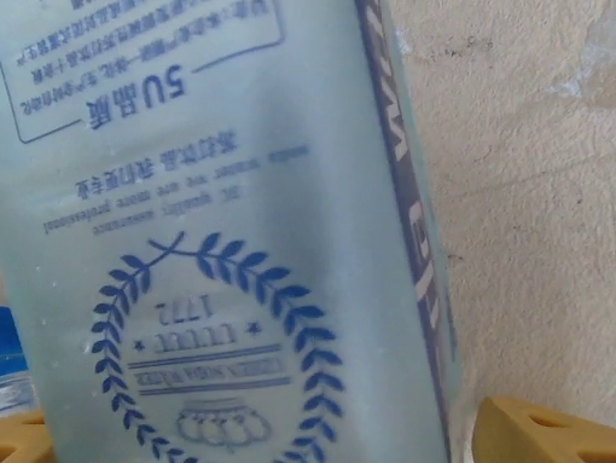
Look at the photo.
As far as I can tell, the point at 428,168 is 9.6 centimetres from the camera.
As far as I can tell, the point at 57,428 is 6.3 centimetres from the camera.
As far as I can tell, the point at 553,420 is 8.0 centimetres from the camera.
As far as I can tell, the point at 587,343 is 9.3 centimetres from the camera.
As far as I can tell, the point at 588,395 is 9.4 centimetres from the camera.
